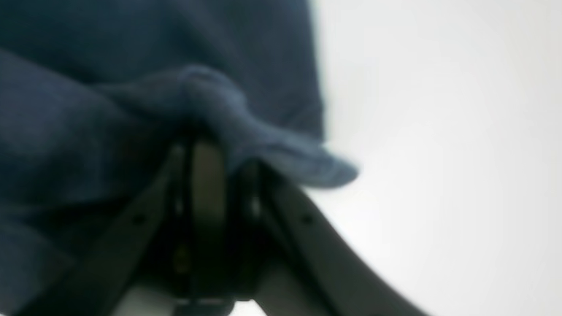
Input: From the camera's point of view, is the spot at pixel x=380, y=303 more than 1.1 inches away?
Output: yes
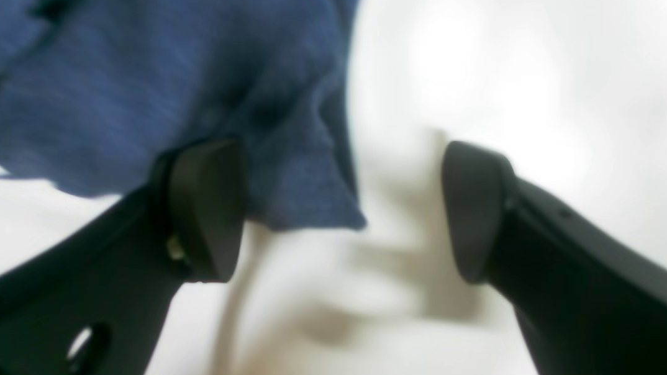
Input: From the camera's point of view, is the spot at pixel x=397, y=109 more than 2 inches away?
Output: yes
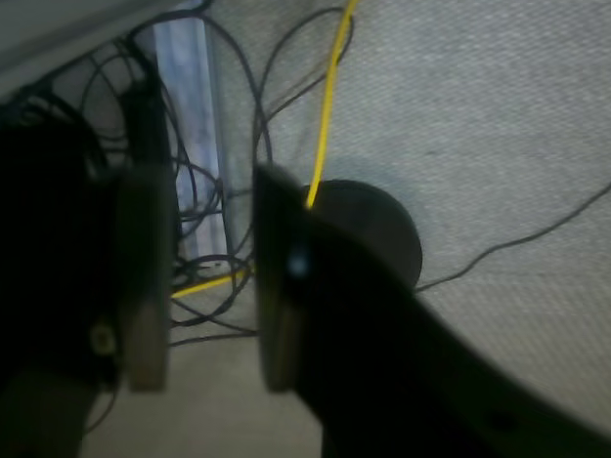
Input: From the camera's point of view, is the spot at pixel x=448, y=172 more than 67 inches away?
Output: no
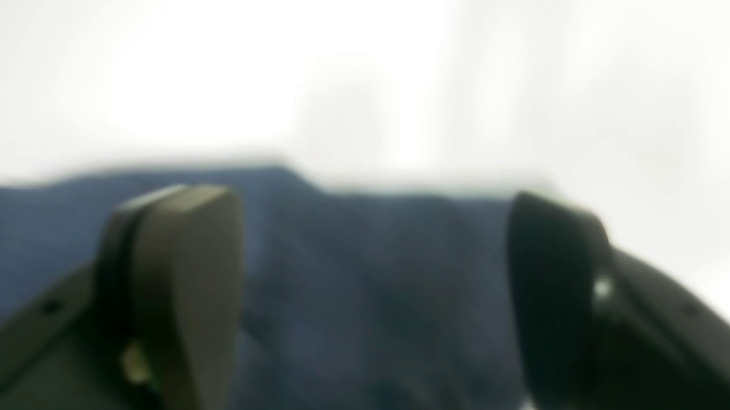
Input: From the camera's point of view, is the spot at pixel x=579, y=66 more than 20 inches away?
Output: no
